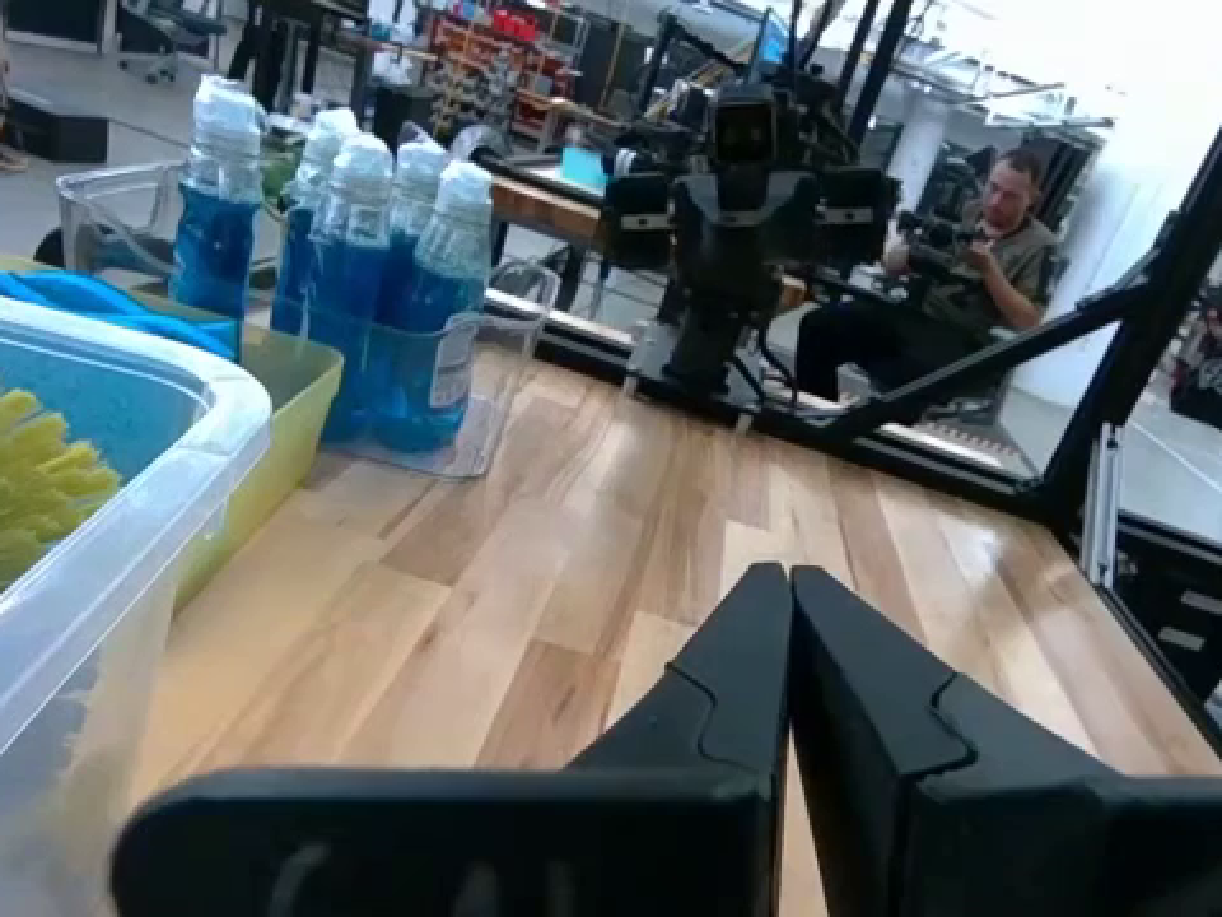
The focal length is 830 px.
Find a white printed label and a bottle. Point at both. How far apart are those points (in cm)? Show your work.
White printed label: at (454, 352), depth ≈ 48.5 cm
Bottle: at (222, 161), depth ≈ 43.3 cm
Gap in the image plane ≈ 14.3 cm
Depth gap = 48.5 − 43.3 = 5.2 cm
Distance = √(gap in the image plane² + depth gap²) = √(14.3² + 5.2²) = 15.2 cm
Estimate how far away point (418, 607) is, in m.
0.34
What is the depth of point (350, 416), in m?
0.46
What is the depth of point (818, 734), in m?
0.09
